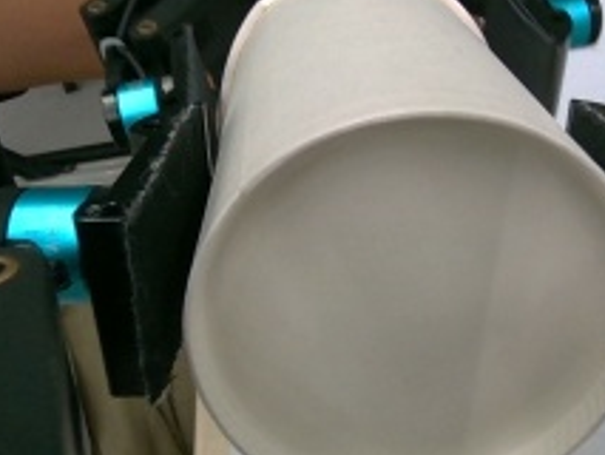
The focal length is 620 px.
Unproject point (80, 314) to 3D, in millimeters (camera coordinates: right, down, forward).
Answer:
(-136, 53, 391)

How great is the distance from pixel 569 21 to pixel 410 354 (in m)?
0.102

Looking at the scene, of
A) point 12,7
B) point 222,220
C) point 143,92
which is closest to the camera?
point 222,220

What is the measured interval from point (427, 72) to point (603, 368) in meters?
0.046

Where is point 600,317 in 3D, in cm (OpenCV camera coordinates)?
(3.9, 1.2, 7.8)

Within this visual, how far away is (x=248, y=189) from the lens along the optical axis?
0.071 m

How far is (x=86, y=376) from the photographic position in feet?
1.169

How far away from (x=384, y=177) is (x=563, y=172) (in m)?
0.021

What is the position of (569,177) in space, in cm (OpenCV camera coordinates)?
(3.1, -0.6, 7.0)

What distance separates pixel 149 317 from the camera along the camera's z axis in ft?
0.272

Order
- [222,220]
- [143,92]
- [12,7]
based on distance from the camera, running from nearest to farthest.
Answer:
[222,220] < [143,92] < [12,7]

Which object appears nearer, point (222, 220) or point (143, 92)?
point (222, 220)

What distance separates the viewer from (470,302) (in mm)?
77

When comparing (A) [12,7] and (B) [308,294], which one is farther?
(A) [12,7]

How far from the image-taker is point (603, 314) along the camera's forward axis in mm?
78

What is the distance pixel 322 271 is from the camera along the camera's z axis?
7.6cm

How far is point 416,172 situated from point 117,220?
0.036m

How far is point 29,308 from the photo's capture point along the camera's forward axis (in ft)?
0.214

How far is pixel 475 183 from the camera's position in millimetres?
71

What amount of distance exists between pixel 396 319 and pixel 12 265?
0.046 metres

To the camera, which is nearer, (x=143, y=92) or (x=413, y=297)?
(x=413, y=297)

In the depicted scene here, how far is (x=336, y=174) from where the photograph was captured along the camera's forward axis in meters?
0.071

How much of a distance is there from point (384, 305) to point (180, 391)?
0.302 m
